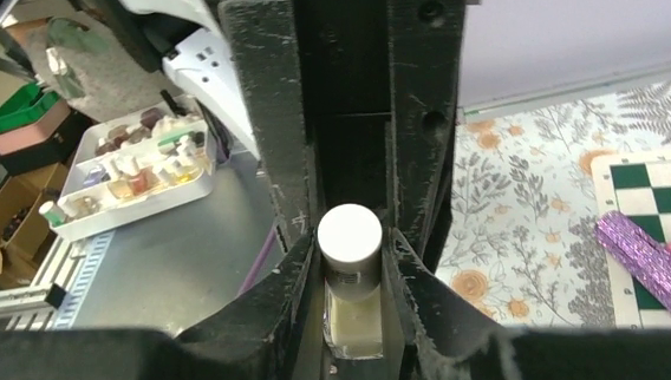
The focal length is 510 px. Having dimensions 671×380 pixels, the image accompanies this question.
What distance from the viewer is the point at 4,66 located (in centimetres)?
266.8

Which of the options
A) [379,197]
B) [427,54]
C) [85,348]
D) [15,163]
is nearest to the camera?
[85,348]

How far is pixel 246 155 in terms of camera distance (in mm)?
840

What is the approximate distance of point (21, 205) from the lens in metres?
2.249

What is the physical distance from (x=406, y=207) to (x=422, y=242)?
0.012m

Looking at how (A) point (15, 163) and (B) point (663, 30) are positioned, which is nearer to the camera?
(B) point (663, 30)

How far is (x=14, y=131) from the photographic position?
2153 millimetres

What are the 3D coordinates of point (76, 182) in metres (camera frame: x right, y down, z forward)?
(-0.447, -0.014, 0.895)

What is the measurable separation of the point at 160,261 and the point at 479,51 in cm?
55.2

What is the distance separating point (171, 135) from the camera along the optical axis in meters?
0.893

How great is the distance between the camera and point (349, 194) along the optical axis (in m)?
0.202

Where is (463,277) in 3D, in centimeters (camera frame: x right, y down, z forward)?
(14.0, 9.6, 55.6)

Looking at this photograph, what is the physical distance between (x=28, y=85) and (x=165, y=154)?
2021mm

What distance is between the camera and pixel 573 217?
0.556m

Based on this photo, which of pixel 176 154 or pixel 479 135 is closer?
pixel 479 135

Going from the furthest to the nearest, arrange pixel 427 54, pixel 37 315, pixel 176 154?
pixel 176 154 > pixel 37 315 > pixel 427 54

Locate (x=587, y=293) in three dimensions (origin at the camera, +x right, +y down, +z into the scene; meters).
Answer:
(0.249, 0.102, 0.495)

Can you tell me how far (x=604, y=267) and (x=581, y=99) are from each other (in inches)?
10.42

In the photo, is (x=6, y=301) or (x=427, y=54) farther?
(x=6, y=301)

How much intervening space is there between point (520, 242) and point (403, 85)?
1.493 ft

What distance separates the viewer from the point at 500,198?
607 millimetres

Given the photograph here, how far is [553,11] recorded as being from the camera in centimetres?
67.6

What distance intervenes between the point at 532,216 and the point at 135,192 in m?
0.602
